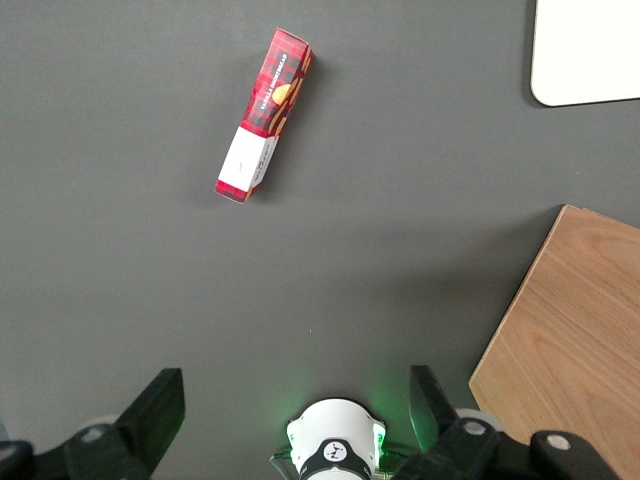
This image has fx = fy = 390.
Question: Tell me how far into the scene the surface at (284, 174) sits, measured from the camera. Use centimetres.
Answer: I'd estimate 59 cm.

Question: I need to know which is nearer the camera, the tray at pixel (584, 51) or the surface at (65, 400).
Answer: Looks like the tray at pixel (584, 51).

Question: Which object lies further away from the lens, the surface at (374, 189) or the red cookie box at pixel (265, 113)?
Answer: The surface at (374, 189) is deeper.

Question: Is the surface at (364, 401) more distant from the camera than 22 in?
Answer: yes

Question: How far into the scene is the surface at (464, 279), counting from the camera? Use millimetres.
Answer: 636 mm, roughly.

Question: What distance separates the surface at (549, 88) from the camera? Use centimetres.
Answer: Somewhere near 54 cm.

